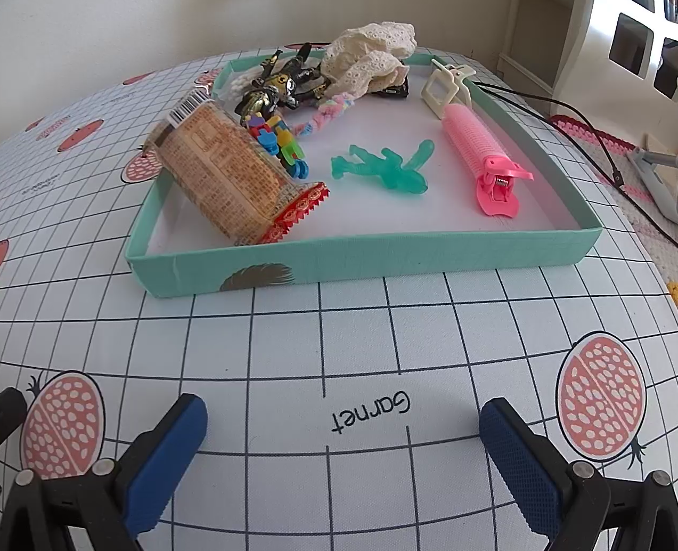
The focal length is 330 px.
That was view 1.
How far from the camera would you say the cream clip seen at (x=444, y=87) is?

It's roughly 23.9 centimetres from the lens.

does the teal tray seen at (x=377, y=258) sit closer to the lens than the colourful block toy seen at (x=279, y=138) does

Yes.

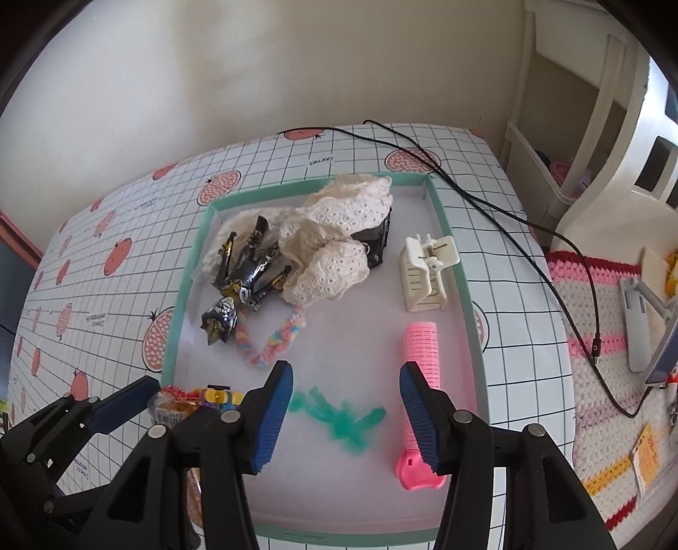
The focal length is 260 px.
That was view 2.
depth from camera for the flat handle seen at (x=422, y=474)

It's roughly 11.9 centimetres from the lens.

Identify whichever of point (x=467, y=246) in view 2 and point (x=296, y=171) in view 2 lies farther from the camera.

I think point (x=296, y=171) in view 2.

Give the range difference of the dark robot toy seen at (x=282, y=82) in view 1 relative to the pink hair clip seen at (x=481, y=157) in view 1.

4.5 centimetres farther.

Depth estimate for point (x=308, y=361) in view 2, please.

Its depth is about 18.7 centimetres.

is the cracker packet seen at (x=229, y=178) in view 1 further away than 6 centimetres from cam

Yes.

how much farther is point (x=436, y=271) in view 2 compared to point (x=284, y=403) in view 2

by 6.5 centimetres

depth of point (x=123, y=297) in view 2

That's 24.6 centimetres.

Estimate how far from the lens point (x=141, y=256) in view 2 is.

27.3 centimetres.

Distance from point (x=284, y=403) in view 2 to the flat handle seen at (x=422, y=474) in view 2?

I get 9.0 centimetres.

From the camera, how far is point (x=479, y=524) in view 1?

8.3 centimetres from the camera.

